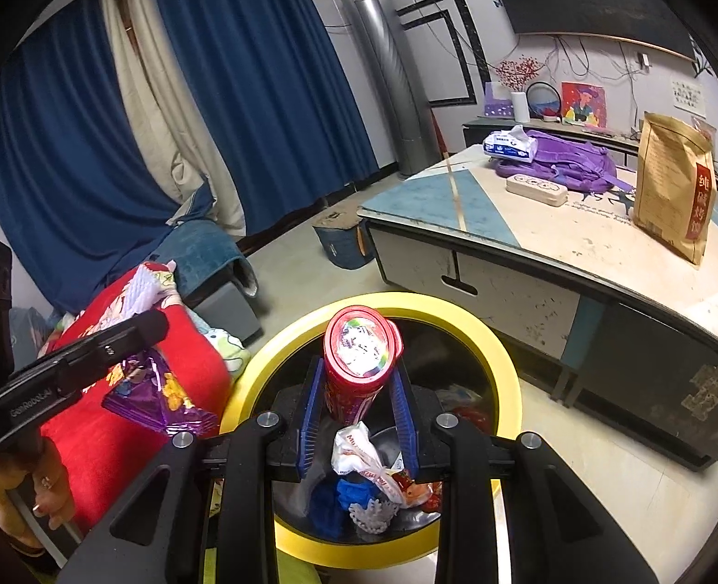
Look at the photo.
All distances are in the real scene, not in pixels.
How distant is point 170,101 from point 160,301?
Answer:
162.3 centimetres
Do you have the red candy tube in sight?
Answer:
Yep
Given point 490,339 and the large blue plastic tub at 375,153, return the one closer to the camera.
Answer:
Not visible
At which pixel can you see a blue scrap, and how far away, in centimeters?
Answer:
340,500, 31.3 centimetres
